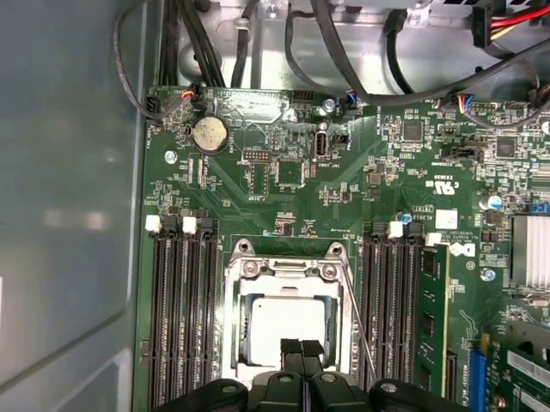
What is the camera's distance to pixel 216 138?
0.657 ft

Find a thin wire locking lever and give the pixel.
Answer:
(358, 320)

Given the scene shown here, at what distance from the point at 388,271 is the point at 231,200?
102mm

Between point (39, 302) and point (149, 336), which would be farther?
point (149, 336)

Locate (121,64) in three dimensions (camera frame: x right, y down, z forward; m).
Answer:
(-0.076, -0.072, 0.167)

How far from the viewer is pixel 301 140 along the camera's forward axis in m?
0.207

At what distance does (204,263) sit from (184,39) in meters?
0.147

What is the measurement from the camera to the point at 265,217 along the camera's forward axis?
0.205 meters

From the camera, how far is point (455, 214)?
206mm

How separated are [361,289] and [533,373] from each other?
88mm

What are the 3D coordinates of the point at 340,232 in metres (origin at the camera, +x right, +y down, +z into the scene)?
(0.040, 0.013, 0.205)

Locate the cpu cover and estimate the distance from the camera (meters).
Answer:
(287, 268), 0.199 meters

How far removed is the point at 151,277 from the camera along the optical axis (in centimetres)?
20.2

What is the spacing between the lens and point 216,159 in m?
0.206

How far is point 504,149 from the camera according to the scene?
20.7 centimetres

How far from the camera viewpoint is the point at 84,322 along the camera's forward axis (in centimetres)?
15.0

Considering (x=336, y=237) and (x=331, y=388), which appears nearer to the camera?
(x=331, y=388)

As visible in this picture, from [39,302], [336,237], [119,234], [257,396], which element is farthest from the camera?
[336,237]

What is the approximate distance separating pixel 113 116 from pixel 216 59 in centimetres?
8.5
